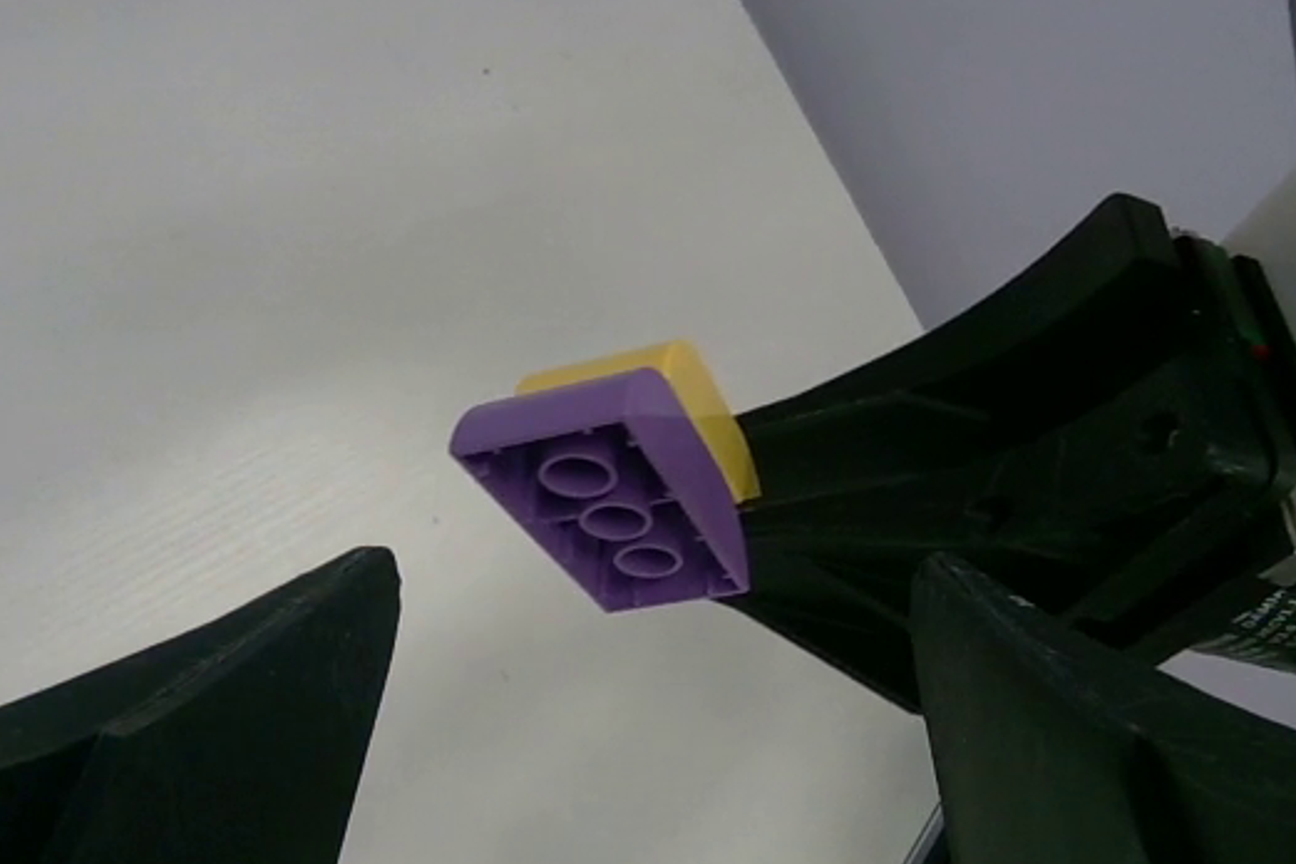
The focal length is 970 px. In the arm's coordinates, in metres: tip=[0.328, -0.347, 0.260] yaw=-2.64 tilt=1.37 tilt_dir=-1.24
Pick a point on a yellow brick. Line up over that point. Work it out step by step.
Yellow brick: at (674, 358)
Spot straight below the gripper: (191, 736)
Gap right in the image: about 0.010 m
Gap up in the image: about 0.043 m
Image right, in the arm's axes = (cos(yaw), sin(yaw)) = (cos(-2.64), sin(-2.64)) = (-0.877, -0.481)
Image up, in the arm's axes = (-sin(yaw), cos(yaw)) = (0.481, -0.877)
Move = gap right * image right + gap up * image up = 0.010 * (-0.877, -0.481) + 0.043 * (0.481, -0.877) = (0.012, -0.043) m
Goal = tip + move = (0.328, -0.347) + (0.012, -0.043) = (0.340, -0.390) m
Distance to move = sqrt(0.012^2 + (-0.043)^2) = 0.045 m
Lined up before moving (within 0.02 m)? 0.045 >= 0.02, so no
